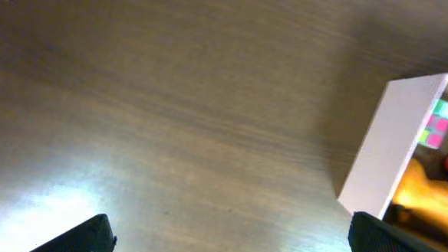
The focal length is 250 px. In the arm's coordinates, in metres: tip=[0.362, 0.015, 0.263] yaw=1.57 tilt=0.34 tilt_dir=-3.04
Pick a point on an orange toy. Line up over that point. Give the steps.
Orange toy: at (440, 203)
Spot straight below the gripper: (241, 140)
Offset right in the image ≈ 0.246 m
Offset up in the image ≈ -0.069 m
Image right, in the arm's axes = (cos(yaw), sin(yaw)) = (cos(1.57), sin(1.57)) = (0.001, 1.000)
Image up, in the arm's axes = (-sin(yaw), cos(yaw)) = (-1.000, 0.001)
Move = offset right · image right + offset up · image up = 0.246 · (0.001, 1.000) + (-0.069) · (-1.000, 0.001) = (0.069, 0.246) m
New position = tip + move = (0.362, 0.015) + (0.069, 0.246) = (0.431, 0.261) m
Length of the move = √(0.069² + 0.246²) = 0.255 m
Lined up to begin with (within 0.02 m)? 0.255 ≥ 0.02, so no
